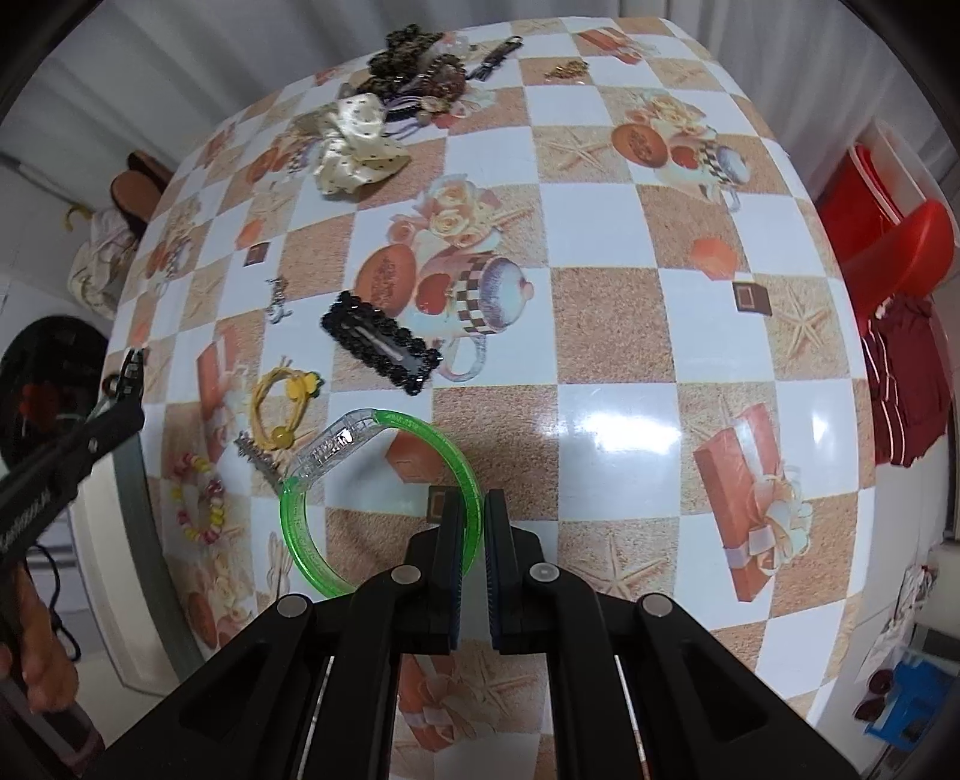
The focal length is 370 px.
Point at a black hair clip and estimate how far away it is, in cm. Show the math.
Location: (361, 329)
Opposite edges: (364, 363), (395, 320)
Apparent size = sqrt((395 - 364)**2 + (363 - 320)**2) = 53 px
Actual size ~ 2.9 cm
Distance from the camera = focal length * actual size / apparent size = 370 * 2.9 / 53 = 20.2 cm
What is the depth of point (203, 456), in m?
0.226
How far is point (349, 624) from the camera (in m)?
0.056
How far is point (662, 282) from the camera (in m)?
0.176
